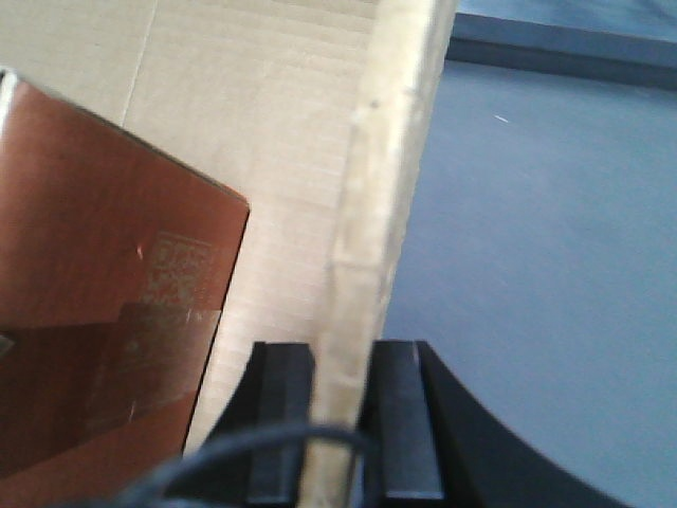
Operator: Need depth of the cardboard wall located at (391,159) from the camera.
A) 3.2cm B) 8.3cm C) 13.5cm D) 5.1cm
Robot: B) 8.3cm
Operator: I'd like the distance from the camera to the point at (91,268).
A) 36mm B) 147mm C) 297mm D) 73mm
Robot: B) 147mm
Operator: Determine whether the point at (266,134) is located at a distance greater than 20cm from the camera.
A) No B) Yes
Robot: B) Yes
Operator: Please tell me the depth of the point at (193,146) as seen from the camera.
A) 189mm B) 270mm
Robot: B) 270mm
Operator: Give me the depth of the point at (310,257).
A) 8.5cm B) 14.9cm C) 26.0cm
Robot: C) 26.0cm
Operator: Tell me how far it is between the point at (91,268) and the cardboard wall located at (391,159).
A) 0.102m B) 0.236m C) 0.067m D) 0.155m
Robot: A) 0.102m
